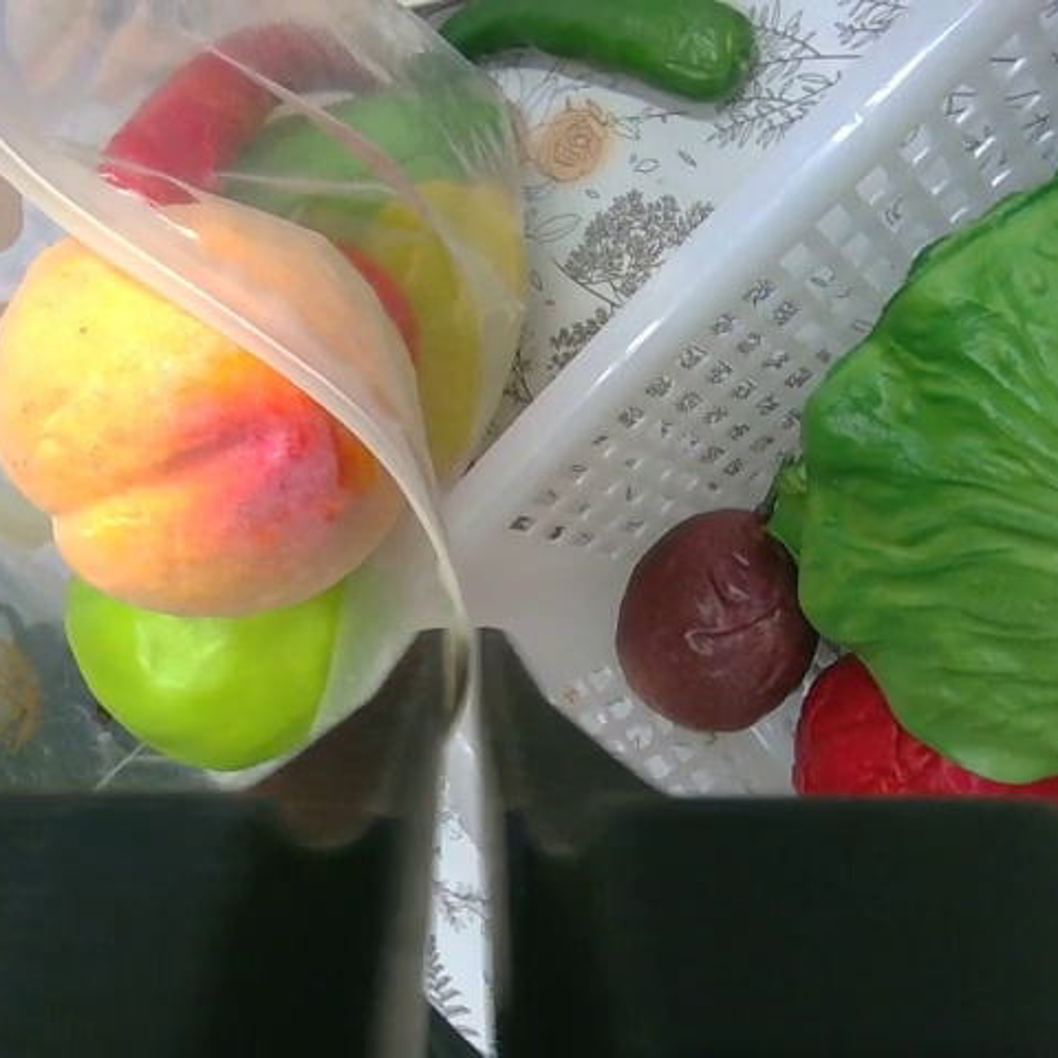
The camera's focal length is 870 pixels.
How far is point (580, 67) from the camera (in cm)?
32.2
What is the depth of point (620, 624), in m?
0.264
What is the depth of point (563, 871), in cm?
4.3
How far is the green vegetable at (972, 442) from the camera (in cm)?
18.4
